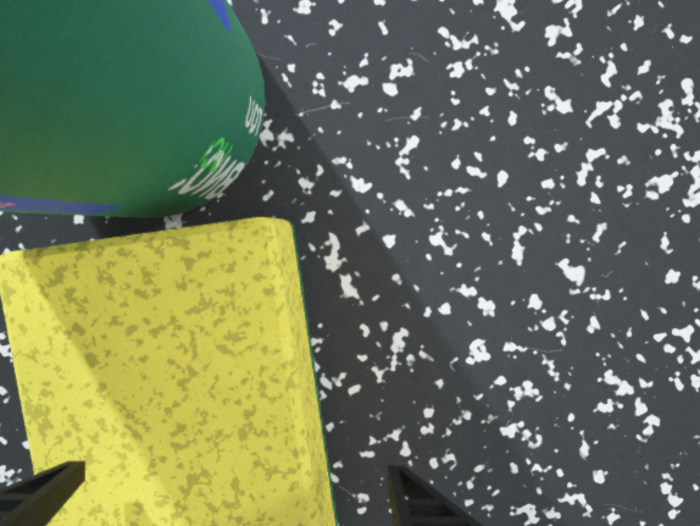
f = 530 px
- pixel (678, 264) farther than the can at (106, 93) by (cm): 8.8
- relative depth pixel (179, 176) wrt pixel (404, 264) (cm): -4.5
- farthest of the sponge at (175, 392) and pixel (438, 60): pixel (438, 60)
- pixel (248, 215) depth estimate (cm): 15.5
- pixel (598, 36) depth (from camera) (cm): 15.1
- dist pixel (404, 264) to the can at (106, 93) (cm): 10.3
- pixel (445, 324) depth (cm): 15.7
